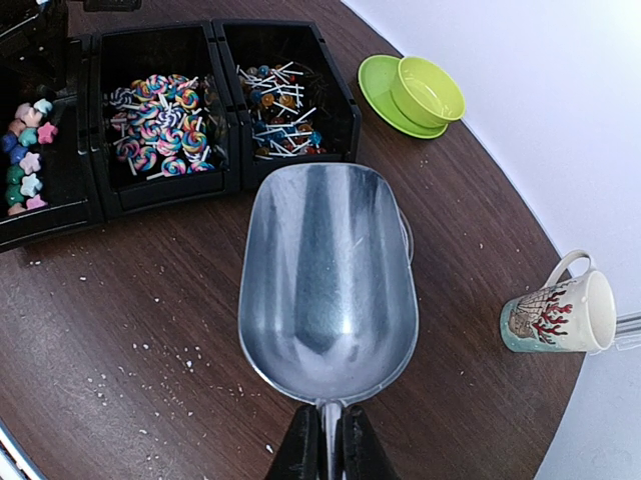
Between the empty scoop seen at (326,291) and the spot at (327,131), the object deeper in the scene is the spot at (327,131).
